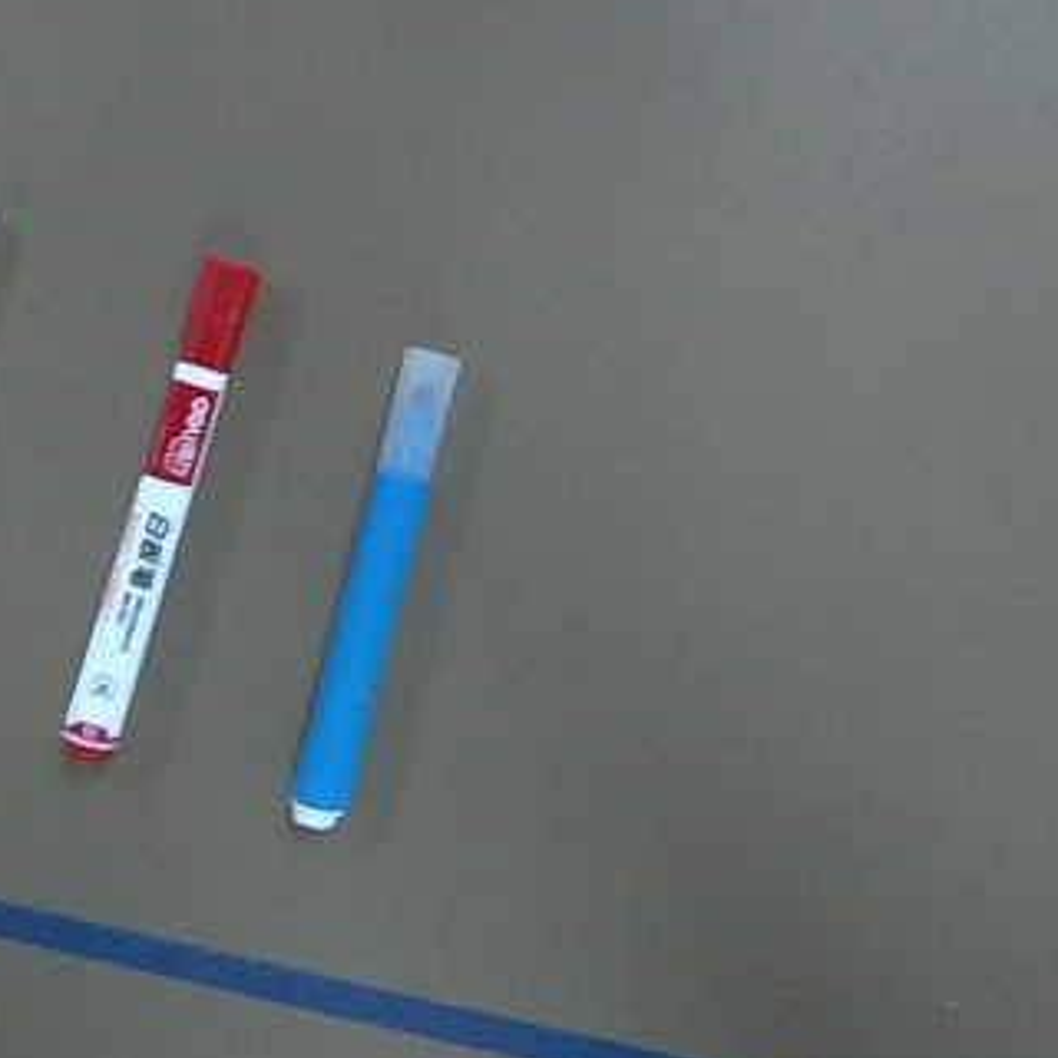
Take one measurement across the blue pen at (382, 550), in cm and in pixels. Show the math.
True span: about 13.2 cm
Opposite edges: (313, 826), (433, 352)
Span in the image = sqrt((433 - 313)^2 + (826 - 352)^2) = 489 px
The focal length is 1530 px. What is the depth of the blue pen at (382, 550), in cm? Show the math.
Distance = focal length * true span / span in the image = 1530 * 13.2 / 489 = 41.3 cm
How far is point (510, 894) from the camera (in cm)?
41.1
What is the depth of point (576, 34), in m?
0.426
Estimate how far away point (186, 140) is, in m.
0.436
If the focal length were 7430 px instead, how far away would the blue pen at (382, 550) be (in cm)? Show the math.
Distance = focal length * true span / span in the image = 7430 * 13.2 / 489 = 200.6 cm
